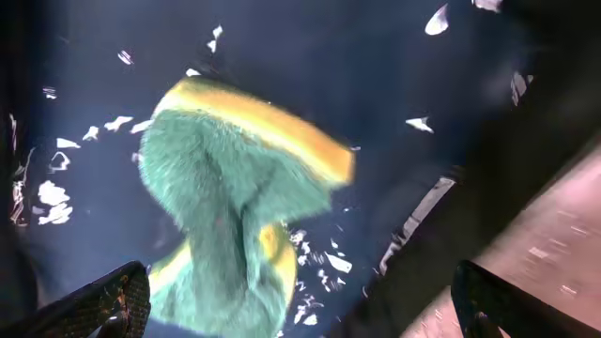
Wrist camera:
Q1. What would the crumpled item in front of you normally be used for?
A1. Wiping and cleaning surfaces

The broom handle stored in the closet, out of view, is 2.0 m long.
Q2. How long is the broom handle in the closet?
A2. The broom handle is 2.0 m long.

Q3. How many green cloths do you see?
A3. There is one green cloth.

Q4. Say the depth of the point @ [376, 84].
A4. approximately 12 centimeters

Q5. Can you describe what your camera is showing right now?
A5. A crumpled green cloth with a yellow border lies on a dark surface strewn with small pale scraps, with two dark gripper tips at the bottom of the view.

